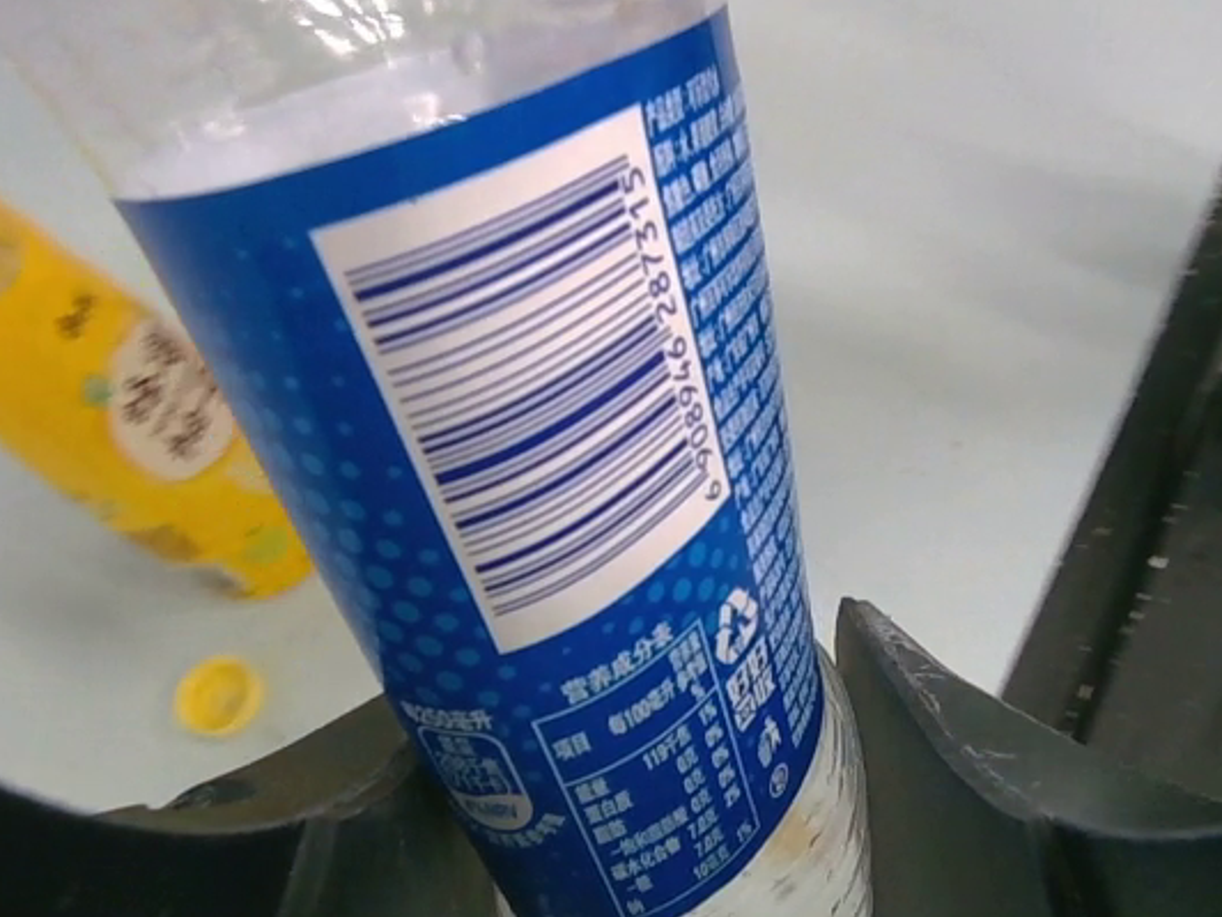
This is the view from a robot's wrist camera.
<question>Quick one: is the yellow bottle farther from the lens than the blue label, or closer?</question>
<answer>Farther</answer>
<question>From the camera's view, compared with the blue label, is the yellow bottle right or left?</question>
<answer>Left</answer>
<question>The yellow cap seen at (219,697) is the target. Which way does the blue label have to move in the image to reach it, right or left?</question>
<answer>Left</answer>
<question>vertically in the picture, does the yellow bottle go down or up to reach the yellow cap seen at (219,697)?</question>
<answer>Down</answer>
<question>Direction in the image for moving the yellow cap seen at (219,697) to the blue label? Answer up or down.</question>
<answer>Up</answer>
